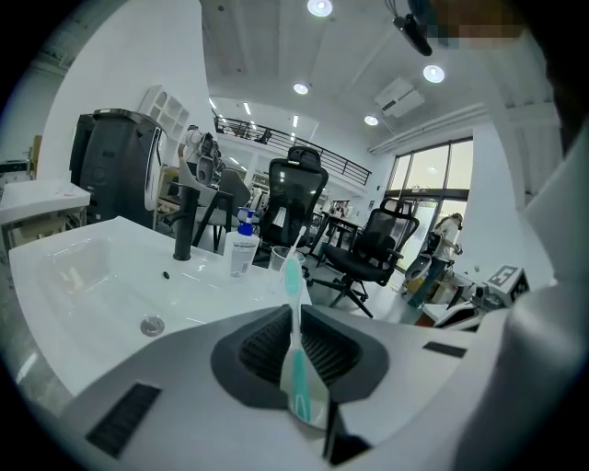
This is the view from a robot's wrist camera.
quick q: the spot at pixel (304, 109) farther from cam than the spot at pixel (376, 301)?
Yes
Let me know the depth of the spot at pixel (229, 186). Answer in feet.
~3.7 feet
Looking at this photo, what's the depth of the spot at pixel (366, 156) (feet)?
~16.0 feet
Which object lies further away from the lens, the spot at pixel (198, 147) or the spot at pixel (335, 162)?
The spot at pixel (335, 162)
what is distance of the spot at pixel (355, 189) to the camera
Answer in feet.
~17.5 feet
